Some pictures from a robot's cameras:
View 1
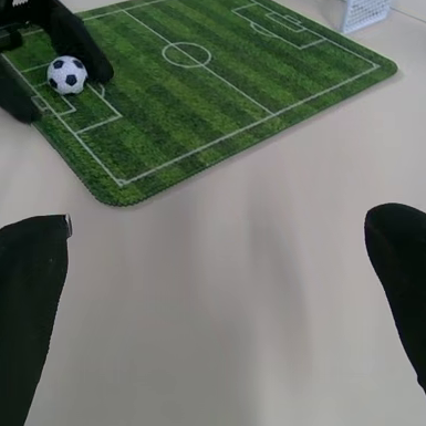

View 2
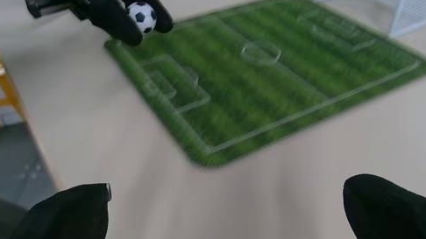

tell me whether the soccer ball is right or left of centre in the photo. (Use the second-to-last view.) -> left
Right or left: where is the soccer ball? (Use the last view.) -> left
